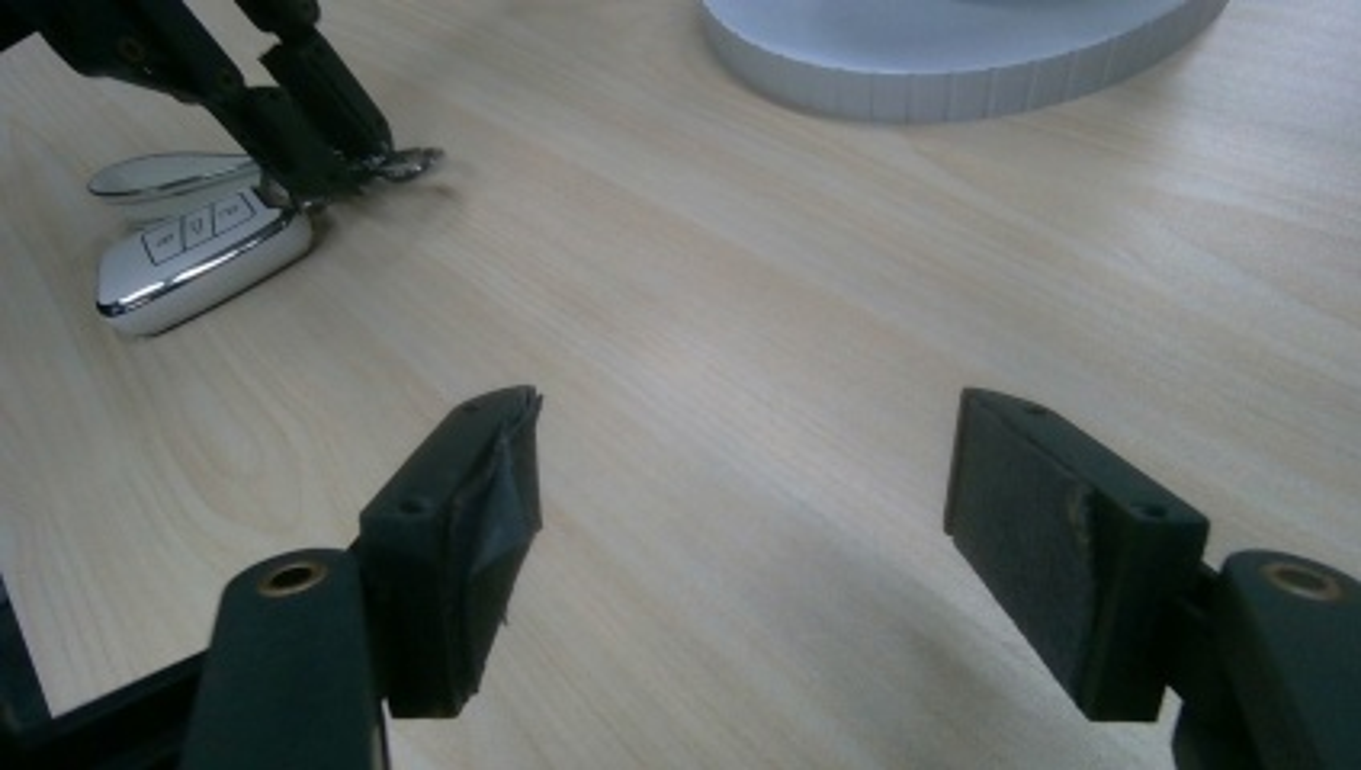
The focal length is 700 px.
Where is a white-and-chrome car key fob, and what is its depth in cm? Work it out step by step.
Pixel: (213, 248)
Endpoints: (101, 306), (296, 209)
Size in pixels = sqrt((296 - 101)**2 + (306 - 209)**2) = 218 px
True size ~ 6.4 cm
Distance from the camera = focal length * true size / size in pixels = 700 * 6.4 / 218 = 20.6 cm
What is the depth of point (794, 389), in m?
0.160
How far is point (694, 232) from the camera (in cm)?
19.4
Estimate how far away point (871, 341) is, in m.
0.163
